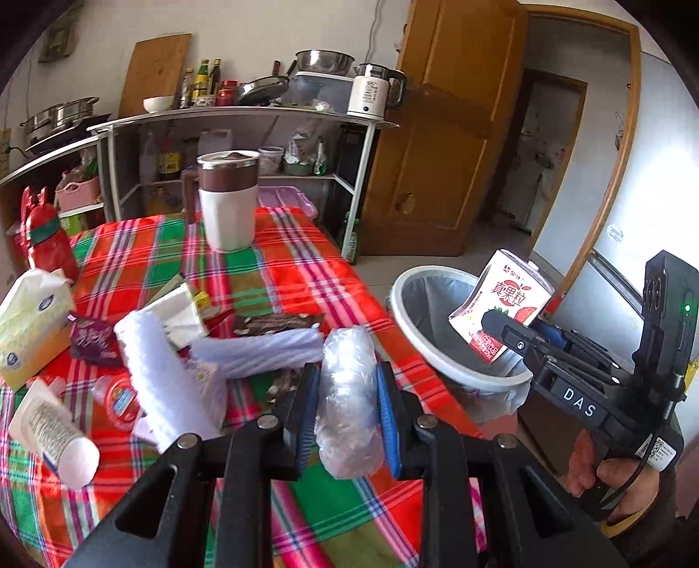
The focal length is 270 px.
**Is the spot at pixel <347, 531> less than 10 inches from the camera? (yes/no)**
yes

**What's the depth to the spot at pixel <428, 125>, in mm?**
The camera is separated from the spot at pixel <428, 125> by 1044 millimetres.

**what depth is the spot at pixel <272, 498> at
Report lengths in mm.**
Seen from the camera, the spot at pixel <272, 498> lies at a depth of 141 millimetres.

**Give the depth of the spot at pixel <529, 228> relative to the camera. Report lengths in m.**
Seen from the camera, the spot at pixel <529, 228> lies at a depth of 2.974 metres.

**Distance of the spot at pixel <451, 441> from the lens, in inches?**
Seen from the camera, the spot at pixel <451, 441> lies at a depth of 2.5 inches.

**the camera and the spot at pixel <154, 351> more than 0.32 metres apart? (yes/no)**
no

